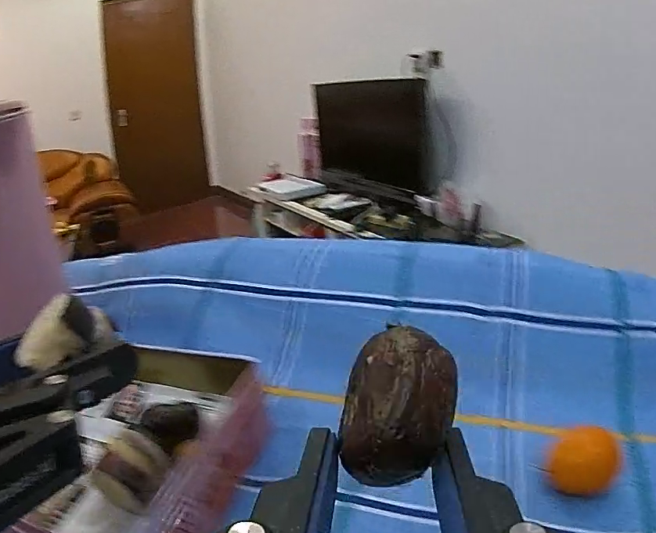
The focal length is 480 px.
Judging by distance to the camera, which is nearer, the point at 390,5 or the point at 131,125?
the point at 390,5

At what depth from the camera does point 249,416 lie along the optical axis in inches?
9.81

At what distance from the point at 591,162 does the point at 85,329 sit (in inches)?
56.10

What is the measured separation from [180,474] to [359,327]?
0.179 metres

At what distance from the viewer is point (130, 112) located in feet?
13.051

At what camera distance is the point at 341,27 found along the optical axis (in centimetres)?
219.8

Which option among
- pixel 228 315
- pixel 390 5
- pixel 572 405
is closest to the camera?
pixel 572 405

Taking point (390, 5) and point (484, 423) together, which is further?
point (390, 5)

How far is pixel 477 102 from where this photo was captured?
5.231 feet

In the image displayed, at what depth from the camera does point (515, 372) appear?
0.289 metres

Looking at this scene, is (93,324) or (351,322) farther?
(351,322)

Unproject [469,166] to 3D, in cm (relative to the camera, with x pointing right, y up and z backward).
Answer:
(51.4, 37.9, -170.5)

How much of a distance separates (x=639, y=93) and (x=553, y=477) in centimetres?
126.5

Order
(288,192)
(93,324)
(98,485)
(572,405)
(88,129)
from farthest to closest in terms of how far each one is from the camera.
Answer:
1. (88,129)
2. (288,192)
3. (572,405)
4. (98,485)
5. (93,324)

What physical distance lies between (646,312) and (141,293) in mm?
412

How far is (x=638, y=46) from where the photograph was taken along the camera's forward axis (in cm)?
101.2

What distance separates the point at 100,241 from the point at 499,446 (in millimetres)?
3323

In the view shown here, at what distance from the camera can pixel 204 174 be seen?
450.0cm

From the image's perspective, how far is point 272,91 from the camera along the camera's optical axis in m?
3.020

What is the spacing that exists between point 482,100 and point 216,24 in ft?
10.046

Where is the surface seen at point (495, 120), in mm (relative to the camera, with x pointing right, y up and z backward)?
(564, 517, -1538)

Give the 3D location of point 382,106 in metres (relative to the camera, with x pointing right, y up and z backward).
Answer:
(0.205, 0.640, -1.842)

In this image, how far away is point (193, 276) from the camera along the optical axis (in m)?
0.404
